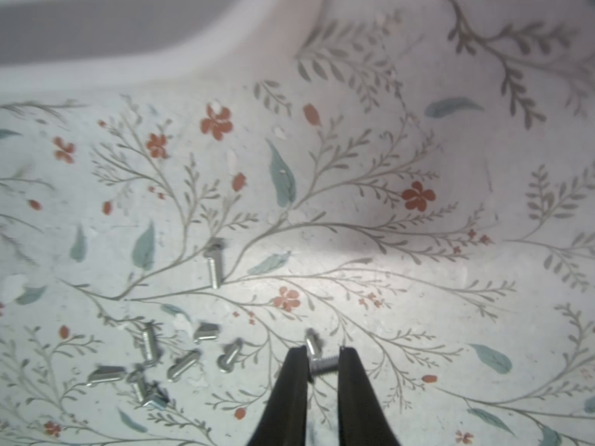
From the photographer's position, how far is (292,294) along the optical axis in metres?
0.15

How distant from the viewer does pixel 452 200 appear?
11.5 centimetres

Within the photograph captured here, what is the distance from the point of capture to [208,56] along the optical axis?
0.195 feet

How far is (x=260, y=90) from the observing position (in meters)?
0.12

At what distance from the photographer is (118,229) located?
163 millimetres

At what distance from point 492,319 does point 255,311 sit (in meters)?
0.13

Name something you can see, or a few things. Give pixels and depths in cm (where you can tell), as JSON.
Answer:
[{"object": "box", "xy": [116, 57]}, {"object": "table", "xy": [453, 278], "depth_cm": 12.5}]

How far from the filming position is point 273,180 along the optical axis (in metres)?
0.13

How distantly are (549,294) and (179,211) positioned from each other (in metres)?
0.20

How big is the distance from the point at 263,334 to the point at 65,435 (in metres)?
0.20

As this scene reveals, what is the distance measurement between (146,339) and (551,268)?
0.23m

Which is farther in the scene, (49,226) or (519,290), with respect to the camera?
(49,226)

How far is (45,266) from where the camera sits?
0.18 meters

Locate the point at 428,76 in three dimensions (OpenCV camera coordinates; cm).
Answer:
(5.7, -5.9, 10.5)

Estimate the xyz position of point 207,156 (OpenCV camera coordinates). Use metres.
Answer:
(-0.046, -0.033, 0.138)

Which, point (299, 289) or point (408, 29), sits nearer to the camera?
point (408, 29)

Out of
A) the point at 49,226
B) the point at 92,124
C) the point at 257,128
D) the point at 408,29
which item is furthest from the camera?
the point at 49,226

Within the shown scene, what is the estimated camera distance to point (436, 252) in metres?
0.12
